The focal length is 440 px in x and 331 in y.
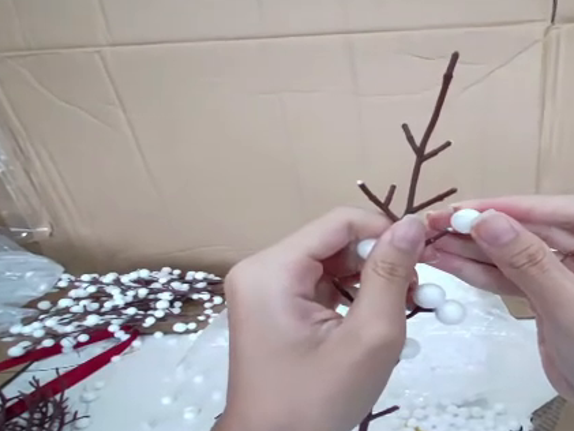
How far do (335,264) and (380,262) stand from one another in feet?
0.106

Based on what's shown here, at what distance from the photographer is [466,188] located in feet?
1.992

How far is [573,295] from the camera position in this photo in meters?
0.118

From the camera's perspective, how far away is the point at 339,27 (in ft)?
1.811

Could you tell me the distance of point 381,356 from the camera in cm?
12.4

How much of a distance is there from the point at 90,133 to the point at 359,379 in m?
0.652

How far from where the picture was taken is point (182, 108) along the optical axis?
2.091 ft

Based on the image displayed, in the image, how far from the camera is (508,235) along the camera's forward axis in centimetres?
13.2

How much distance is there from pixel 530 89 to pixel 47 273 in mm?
698

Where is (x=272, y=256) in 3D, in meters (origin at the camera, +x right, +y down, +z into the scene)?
(-0.004, 0.016, 0.138)

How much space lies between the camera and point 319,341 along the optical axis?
13.0cm

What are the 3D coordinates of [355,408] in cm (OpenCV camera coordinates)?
(2.0, 7.8, 12.8)

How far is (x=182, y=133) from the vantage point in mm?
656

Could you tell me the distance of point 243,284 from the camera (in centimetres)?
13.4

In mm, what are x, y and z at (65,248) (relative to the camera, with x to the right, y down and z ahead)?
(-335, 72, 792)
